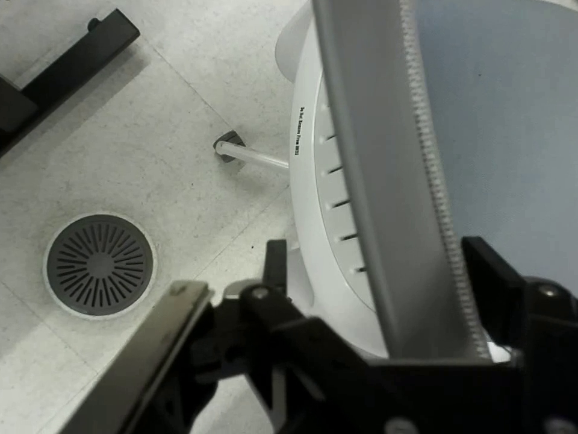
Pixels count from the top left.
Give the depth of the black stand at x=23, y=127 relative to the camera.
[A] 25.1 centimeters [B] 94.8 centimeters [C] 39.1 centimeters [D] 60.9 centimeters
B
what's the real distance the spot at pixel x=230, y=173 to the black stand at x=23, y=127
[A] 68.2 centimeters [B] 44.8 centimeters
B
Need depth of the spot at pixel x=41, y=293 from the camera.
[A] 99.7 centimeters [B] 25.8 centimeters [C] 13.1 centimeters [D] 50.7 centimeters
A
Distance of the spot at pixel x=114, y=219 from the lens?
[A] 102.3 centimeters [B] 53.7 centimeters
A
